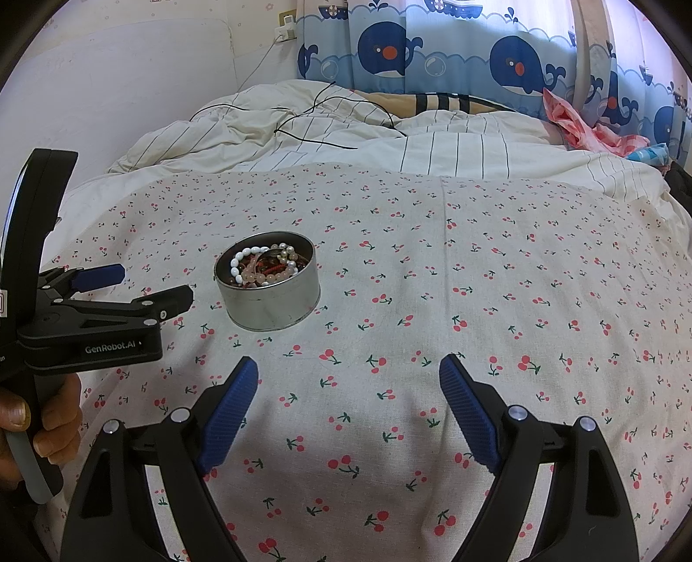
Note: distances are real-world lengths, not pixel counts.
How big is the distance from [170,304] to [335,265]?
18.0 cm

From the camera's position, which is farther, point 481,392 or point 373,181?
point 373,181

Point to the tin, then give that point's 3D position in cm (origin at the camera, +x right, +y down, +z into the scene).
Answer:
(269, 303), at (-6.3, 1.8, 21.5)

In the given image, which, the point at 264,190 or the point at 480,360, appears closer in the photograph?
the point at 480,360

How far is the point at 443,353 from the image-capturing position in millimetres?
176

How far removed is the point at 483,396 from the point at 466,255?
0.22 m

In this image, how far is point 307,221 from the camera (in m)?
0.35

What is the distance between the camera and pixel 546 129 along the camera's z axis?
0.56 metres

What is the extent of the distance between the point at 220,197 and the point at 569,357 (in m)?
0.59

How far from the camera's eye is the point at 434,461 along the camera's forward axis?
0.12 metres

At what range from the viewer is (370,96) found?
0.76 m

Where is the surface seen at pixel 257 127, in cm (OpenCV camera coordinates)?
(-25.7, -44.5, 66.0)

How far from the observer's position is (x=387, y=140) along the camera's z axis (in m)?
0.53

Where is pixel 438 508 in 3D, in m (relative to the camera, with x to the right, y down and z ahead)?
(0.051, 0.125, 0.102)

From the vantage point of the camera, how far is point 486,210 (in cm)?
32.4

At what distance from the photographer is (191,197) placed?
48.9cm

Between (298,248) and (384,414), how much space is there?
0.583 ft
